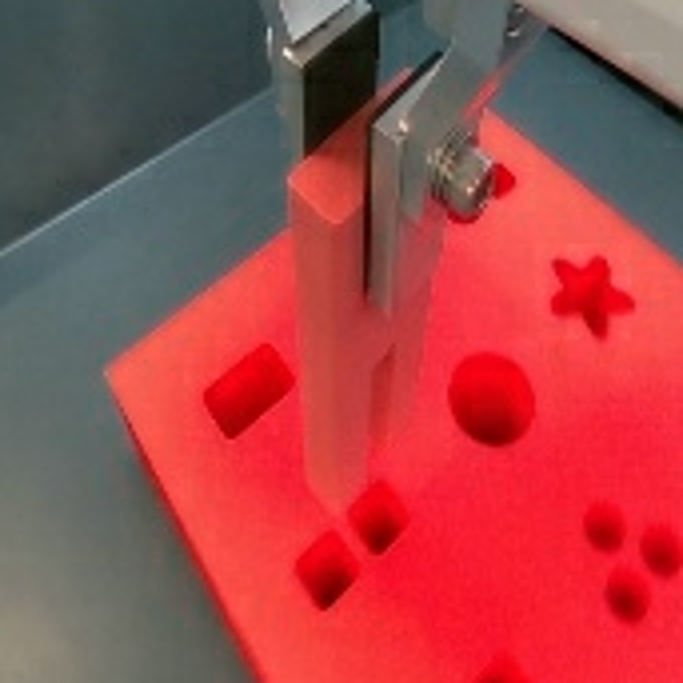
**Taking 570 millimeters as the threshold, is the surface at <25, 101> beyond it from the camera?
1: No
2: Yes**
1: No

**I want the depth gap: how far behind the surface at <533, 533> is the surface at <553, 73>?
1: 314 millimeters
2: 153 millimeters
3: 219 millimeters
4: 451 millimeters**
3: 219 millimeters

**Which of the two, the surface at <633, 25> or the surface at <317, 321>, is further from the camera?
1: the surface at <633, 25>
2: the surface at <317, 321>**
2: the surface at <317, 321>

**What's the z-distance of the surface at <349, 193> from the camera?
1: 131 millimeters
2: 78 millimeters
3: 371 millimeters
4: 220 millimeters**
1: 131 millimeters

